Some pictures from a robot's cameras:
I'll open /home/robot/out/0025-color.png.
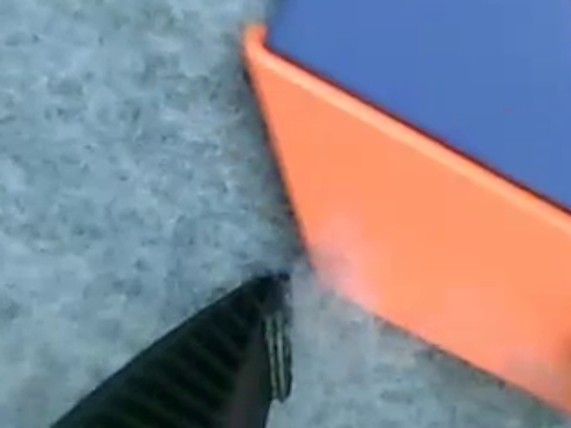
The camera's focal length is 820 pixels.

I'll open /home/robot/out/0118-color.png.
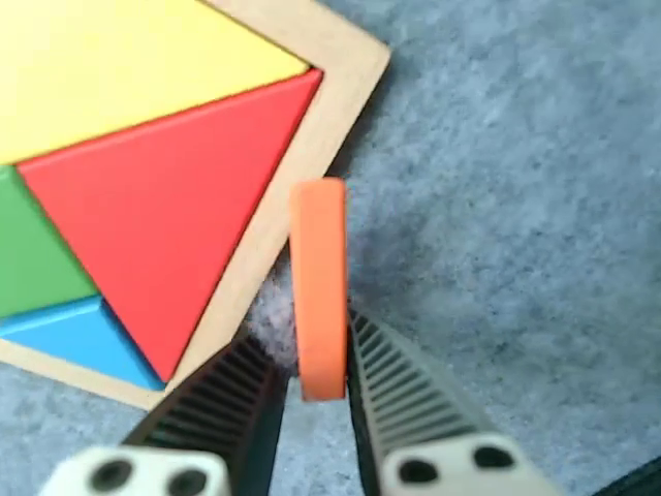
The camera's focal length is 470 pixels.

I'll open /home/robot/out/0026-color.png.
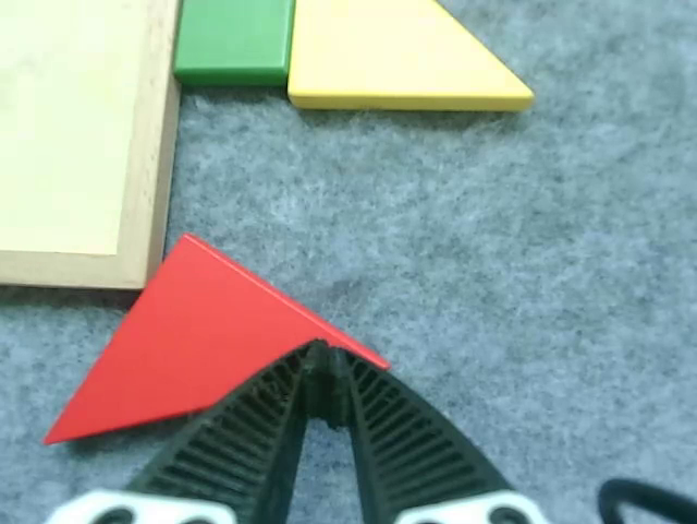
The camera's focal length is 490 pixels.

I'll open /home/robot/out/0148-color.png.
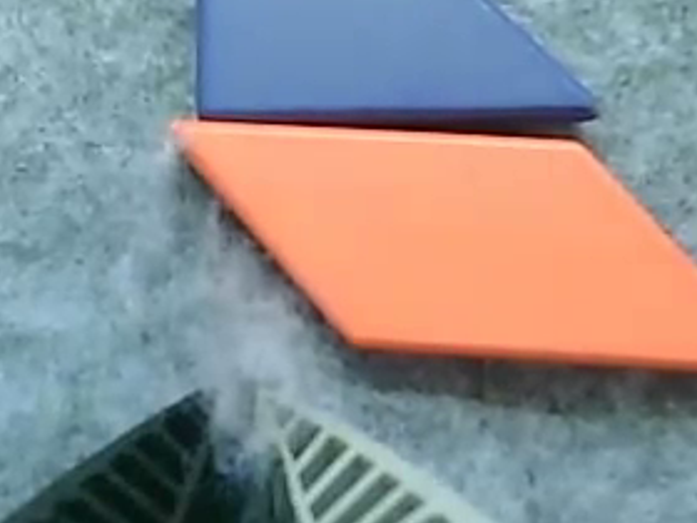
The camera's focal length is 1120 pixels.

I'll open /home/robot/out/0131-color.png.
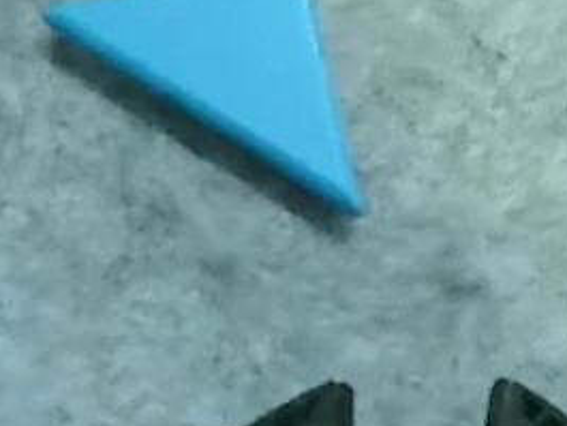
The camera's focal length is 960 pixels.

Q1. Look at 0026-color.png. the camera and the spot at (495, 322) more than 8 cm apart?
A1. Yes.

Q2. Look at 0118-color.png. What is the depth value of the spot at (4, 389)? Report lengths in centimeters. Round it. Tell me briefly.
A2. Maybe 15 cm.

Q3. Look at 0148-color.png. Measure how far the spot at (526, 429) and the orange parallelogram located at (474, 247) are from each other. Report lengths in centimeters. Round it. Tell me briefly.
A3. About 2 cm.

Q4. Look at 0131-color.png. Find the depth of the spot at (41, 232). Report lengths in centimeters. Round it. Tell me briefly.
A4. The camera is 13 cm from the spot at (41, 232).

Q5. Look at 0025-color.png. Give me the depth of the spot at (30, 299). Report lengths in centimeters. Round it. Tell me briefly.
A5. The depth is 12 cm.

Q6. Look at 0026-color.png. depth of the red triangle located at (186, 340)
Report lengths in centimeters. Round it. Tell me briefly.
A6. That's 13 cm.

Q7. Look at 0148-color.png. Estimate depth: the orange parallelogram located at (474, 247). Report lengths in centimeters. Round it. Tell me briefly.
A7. Looks like 13 cm.

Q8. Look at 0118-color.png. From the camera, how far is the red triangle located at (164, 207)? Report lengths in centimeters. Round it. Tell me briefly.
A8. 11 cm, roughly.

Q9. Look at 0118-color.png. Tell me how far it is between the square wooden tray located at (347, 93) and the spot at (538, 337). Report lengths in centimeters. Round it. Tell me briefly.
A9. Estimated: 9 cm.

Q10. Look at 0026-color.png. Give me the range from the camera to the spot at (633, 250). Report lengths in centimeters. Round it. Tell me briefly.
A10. 13 cm or so.

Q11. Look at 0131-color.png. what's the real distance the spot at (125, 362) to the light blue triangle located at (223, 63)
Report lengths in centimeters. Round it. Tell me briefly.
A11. I get 4 cm.

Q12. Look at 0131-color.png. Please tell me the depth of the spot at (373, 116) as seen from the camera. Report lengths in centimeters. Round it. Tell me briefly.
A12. 13 cm from the camera.

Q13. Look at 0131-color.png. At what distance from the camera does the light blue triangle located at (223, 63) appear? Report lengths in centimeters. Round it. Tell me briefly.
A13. The depth is 12 cm.

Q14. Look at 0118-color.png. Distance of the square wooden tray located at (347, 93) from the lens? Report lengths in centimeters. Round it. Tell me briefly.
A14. Somewhere near 9 cm.

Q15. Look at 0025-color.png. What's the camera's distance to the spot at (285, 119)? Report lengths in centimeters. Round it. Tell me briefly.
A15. Approximately 10 cm.

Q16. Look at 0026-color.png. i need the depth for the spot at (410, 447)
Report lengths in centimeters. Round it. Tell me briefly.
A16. 9 cm or so.

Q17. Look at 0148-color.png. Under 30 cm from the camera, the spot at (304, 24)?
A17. Yes.

